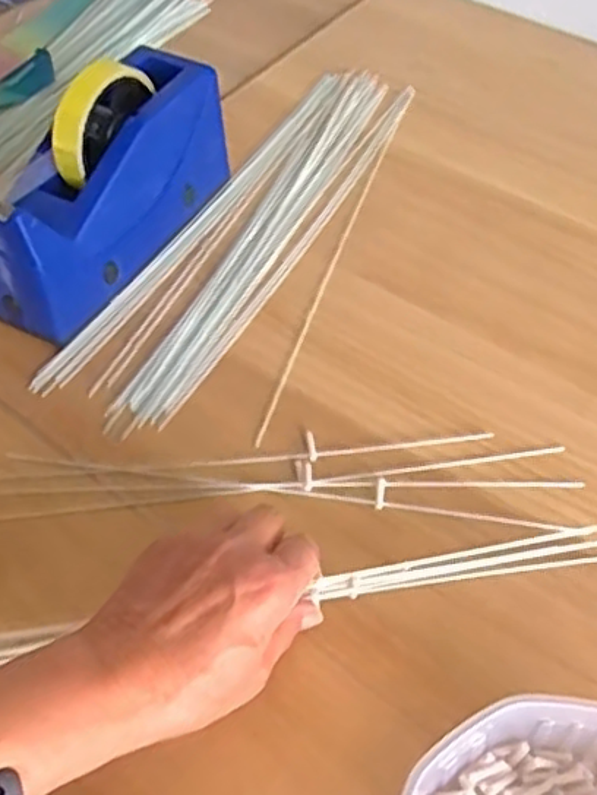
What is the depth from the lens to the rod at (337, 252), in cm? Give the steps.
Edges: (408, 87), (254, 439)
Real size across the line of sight ≈ 28.1 cm
Apparent size = √((408 − 254)² + (439 − 87)²) = 384 px
Focal length ≈ 820 px
Distance from the camera = focal length × real size / apparent size = 820 × 28.1 / 384 = 60.0 cm
